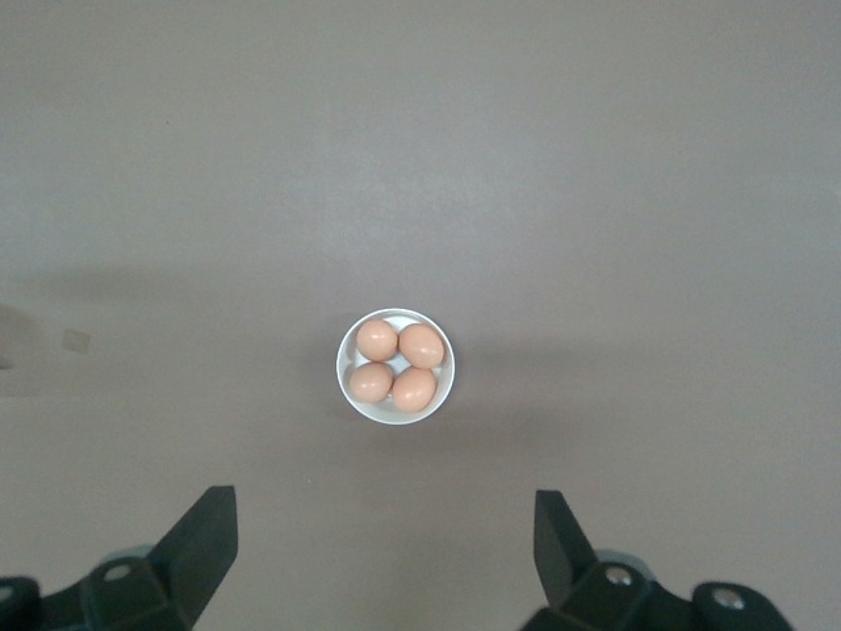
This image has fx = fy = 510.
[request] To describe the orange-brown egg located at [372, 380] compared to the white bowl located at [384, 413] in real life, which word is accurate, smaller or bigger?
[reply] smaller
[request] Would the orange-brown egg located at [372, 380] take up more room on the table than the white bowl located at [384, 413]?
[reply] no
